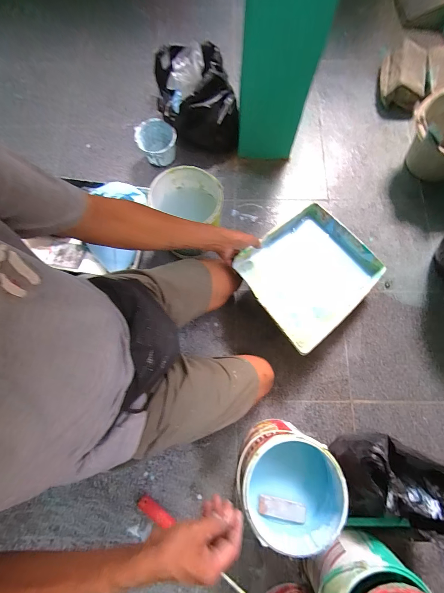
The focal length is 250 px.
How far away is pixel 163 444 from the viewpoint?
44.2cm

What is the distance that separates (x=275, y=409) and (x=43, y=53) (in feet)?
5.685

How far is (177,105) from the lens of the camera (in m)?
0.819

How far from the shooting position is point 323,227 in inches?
29.39

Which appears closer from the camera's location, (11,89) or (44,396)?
(44,396)

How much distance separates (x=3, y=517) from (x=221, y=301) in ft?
2.407

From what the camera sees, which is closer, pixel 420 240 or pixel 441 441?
pixel 441 441

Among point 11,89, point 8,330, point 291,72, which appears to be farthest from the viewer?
point 11,89

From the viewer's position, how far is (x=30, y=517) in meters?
0.607

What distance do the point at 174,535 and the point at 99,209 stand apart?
0.427m

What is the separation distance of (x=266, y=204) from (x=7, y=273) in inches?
29.76

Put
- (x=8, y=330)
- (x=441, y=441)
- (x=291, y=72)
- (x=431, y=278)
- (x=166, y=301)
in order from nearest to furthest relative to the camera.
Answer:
(x=8, y=330)
(x=166, y=301)
(x=441, y=441)
(x=431, y=278)
(x=291, y=72)

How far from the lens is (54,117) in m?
0.969

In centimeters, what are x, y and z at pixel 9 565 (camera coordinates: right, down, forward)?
(-24.6, 31.2, 29.6)

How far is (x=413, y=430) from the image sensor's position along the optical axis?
2.162 ft

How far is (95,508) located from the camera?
2.023 feet

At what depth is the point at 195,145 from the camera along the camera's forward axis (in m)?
0.861

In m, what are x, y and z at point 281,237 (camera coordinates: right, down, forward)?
(0.173, -0.173, 0.744)

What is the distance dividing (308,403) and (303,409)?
0.072 feet

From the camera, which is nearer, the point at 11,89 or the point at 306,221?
the point at 306,221

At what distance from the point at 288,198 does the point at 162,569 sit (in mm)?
897

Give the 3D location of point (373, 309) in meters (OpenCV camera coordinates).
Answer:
(0.443, 0.037, 0.742)

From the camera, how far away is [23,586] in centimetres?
27.4
